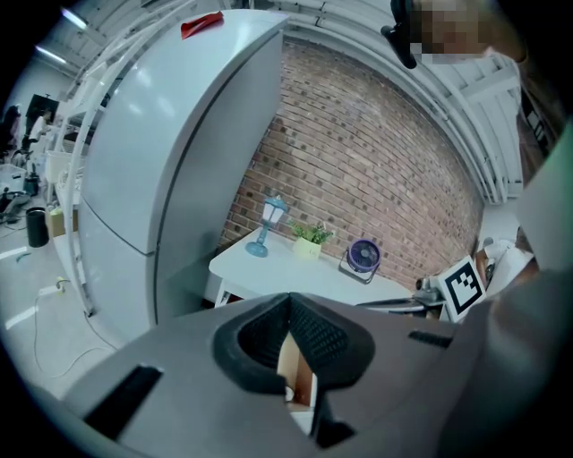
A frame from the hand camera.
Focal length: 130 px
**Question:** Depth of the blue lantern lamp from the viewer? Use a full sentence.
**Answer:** Measured from the camera, the blue lantern lamp is 0.371 meters away.

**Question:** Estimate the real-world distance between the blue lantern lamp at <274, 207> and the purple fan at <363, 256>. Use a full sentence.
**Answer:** The Euclidean distance from the blue lantern lamp at <274, 207> to the purple fan at <363, 256> measures 0.452 meters.

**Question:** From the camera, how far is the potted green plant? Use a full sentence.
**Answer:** The distance between the lens and the potted green plant is 0.594 meters.

